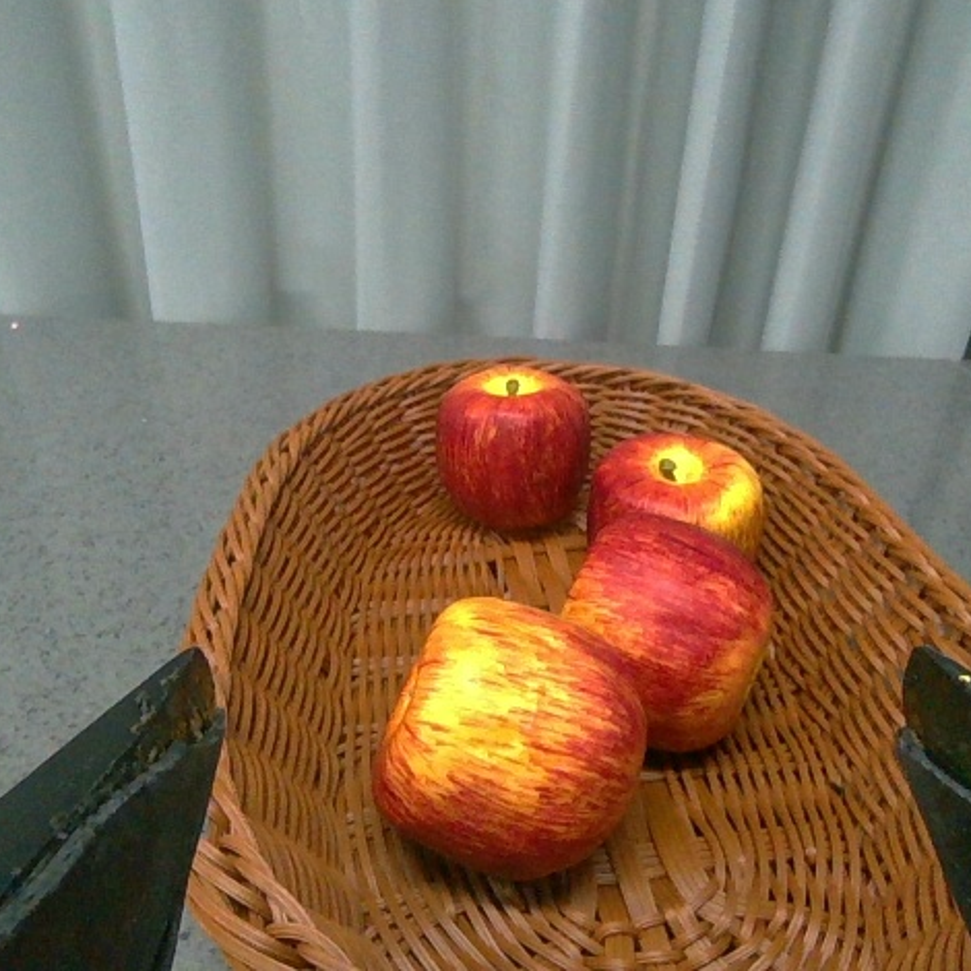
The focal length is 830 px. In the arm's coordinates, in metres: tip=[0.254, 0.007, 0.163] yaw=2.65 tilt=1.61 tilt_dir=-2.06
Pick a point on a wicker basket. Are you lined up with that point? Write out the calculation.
Wicker basket: pixel (296, 579)
Spot straight below the gripper: below the image
Error right in the image ≈ -0.068 m
Error up in the image ≈ 0.171 m
Image right, in the arm's axes = (cos(yaw), sin(yaw)) = (cos(2.65), sin(2.65)) = (-0.882, 0.472)
Image up, in the arm's axes = (-sin(yaw), cos(yaw)) = (-0.472, -0.882)
Move = error right × image right + error up × image up = -0.068 × (-0.882, 0.472) + 0.171 × (-0.472, -0.882) = (-0.021, -0.183) m
Target = tip + move = (0.254, 0.007) + (-0.021, -0.183) = (0.233, -0.176) m
Length of the move = √((-0.021)² + (-0.183)²) = 0.184 m
Lined up (within 0.02 m)? 0.184 ≥ 0.02, so no
